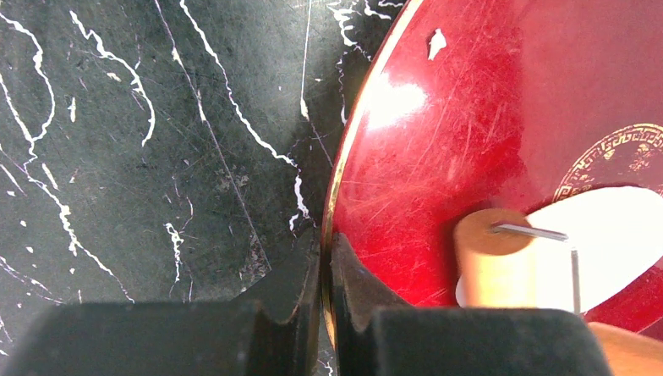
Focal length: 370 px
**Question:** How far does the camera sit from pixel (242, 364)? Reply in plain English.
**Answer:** Around 3.3 centimetres.

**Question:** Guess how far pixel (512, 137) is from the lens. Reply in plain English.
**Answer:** The camera is 14.7 centimetres from pixel (512, 137).

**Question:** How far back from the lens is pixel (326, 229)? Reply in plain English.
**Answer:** Pixel (326, 229) sits about 12.8 centimetres away.

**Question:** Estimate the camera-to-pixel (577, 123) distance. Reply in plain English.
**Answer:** Roughly 15.2 centimetres.

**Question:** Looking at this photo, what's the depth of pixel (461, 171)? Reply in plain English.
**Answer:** Estimated at 14.8 centimetres.

